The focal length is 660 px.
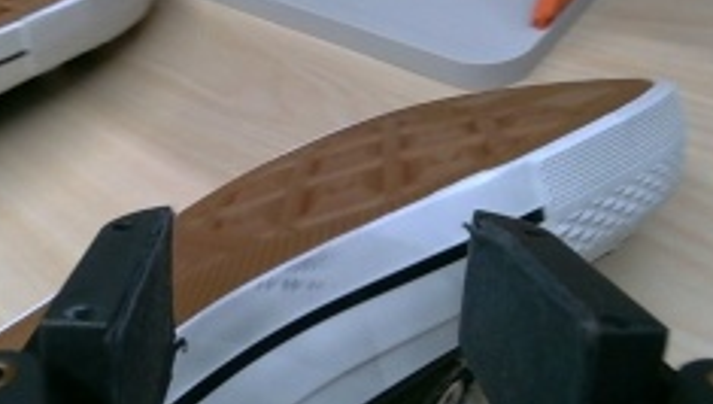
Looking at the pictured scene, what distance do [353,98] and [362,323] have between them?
0.537 feet

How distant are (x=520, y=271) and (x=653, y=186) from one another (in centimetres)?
9.6

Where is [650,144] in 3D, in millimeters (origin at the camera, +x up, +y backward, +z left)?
(13, -165, -67)

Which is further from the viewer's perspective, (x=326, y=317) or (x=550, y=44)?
(x=550, y=44)

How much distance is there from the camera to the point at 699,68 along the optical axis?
25.6 centimetres

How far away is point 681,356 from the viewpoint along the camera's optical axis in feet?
0.602

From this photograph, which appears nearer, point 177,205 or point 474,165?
point 474,165

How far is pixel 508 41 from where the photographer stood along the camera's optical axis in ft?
0.846

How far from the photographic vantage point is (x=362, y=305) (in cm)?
11.0

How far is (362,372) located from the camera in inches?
4.23

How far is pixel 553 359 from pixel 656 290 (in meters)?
0.134

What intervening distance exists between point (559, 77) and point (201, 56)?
148 mm

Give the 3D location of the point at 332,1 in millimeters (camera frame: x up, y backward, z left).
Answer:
(87, -288, 11)

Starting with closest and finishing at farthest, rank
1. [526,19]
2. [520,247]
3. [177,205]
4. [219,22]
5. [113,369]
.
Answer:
[113,369] < [520,247] < [177,205] < [526,19] < [219,22]

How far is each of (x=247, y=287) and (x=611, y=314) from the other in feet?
0.177

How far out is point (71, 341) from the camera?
6.4cm

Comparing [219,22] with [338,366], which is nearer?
[338,366]

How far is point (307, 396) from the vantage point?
0.332ft

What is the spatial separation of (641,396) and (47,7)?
0.801 feet

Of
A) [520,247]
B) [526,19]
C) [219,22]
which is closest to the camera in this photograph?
[520,247]

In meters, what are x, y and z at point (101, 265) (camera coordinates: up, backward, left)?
(-0.008, -0.077, 0.031)

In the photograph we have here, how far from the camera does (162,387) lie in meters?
0.085

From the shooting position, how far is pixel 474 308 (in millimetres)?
99
